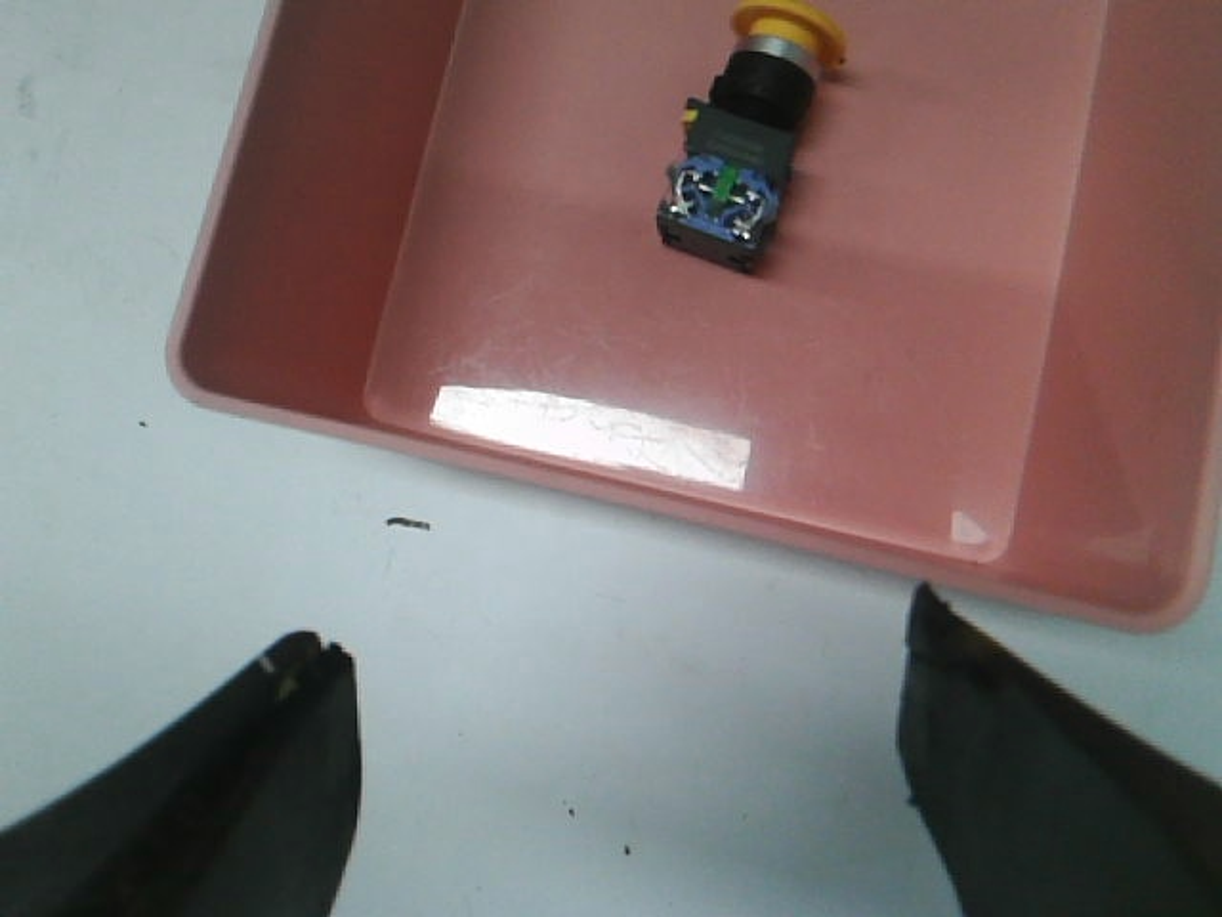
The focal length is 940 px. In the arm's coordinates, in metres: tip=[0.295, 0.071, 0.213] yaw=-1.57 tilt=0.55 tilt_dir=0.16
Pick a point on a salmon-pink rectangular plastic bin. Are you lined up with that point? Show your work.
Salmon-pink rectangular plastic bin: at (957, 386)
Spot straight below the gripper: (685, 644)
Offset right in the picture ≈ 0.091 m
Offset up in the picture ≈ 0.081 m
Picture right, in the arm's axes = (cos(yaw), sin(yaw)) = (cos(-1.57), sin(-1.57)) = (0.001, -1.000)
Picture up, in the arm's axes = (-sin(yaw), cos(yaw)) = (1.000, 0.001)
Move = offset right * picture right + offset up * picture up = 0.091 * (0.001, -1.000) + 0.081 * (1.000, 0.001) = (0.081, -0.091) m
New position = tip + move = (0.295, 0.071) + (0.081, -0.091) = (0.376, -0.020) m
Length of the move = sqrt(0.081^2 + (-0.091)^2) = 0.122 m
Lined up (within 0.02 m)? 0.122 >= 0.02, so no
